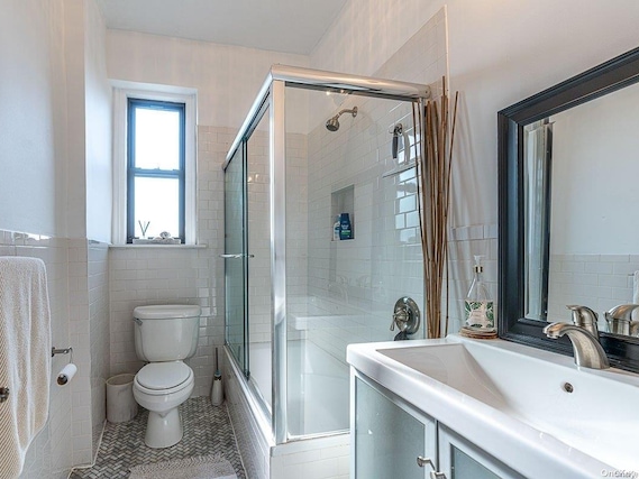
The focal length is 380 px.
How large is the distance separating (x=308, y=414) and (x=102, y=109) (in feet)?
7.67

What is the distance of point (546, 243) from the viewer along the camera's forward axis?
1130 millimetres

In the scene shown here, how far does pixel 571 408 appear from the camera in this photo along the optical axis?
34.6 inches

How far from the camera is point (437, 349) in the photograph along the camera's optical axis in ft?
3.82

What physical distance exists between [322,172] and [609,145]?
4.57 ft

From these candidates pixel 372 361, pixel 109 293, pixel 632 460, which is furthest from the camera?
pixel 109 293

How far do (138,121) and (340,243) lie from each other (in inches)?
81.3

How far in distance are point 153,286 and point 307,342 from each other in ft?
5.00

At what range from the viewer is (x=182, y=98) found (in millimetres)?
3022

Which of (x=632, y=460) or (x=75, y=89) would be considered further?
(x=75, y=89)

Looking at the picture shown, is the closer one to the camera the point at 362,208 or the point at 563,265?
the point at 563,265

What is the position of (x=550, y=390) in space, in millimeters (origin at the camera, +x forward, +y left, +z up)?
(933, -558, -367)

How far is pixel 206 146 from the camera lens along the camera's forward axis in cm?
295

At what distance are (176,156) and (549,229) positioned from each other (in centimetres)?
277

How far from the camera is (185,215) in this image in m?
3.02

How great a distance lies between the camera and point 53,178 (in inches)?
69.5

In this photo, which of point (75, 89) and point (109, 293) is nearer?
point (75, 89)

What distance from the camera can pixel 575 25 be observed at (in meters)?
1.05

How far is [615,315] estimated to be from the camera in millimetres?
936

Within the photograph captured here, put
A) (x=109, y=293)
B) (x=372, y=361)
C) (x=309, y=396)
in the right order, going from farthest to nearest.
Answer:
1. (x=109, y=293)
2. (x=309, y=396)
3. (x=372, y=361)

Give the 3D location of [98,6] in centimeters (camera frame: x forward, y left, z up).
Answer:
(238, 144, 152)

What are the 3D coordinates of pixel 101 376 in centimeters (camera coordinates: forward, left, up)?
(241, 143, -90)

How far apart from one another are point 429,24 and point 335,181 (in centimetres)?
88
